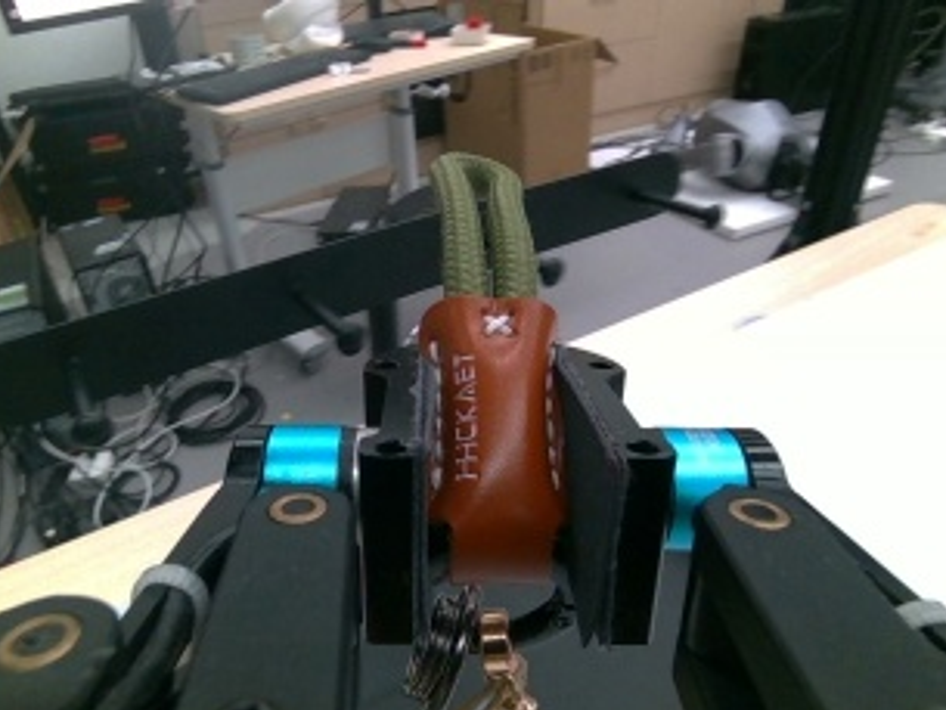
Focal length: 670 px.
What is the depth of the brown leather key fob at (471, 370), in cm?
9.8
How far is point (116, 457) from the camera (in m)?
1.419
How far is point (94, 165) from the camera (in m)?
2.422
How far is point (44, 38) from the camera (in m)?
2.401
